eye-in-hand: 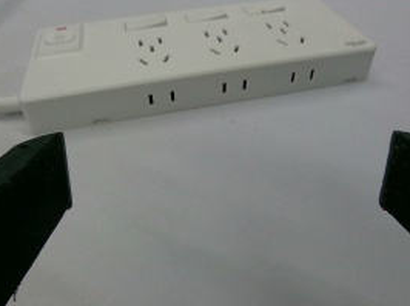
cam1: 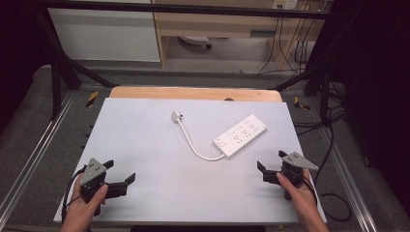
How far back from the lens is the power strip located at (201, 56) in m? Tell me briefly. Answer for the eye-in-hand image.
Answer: 0.204 m or so.
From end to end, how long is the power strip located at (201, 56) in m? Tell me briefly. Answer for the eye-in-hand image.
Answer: I make the power strip located at (201, 56) about 0.211 m.
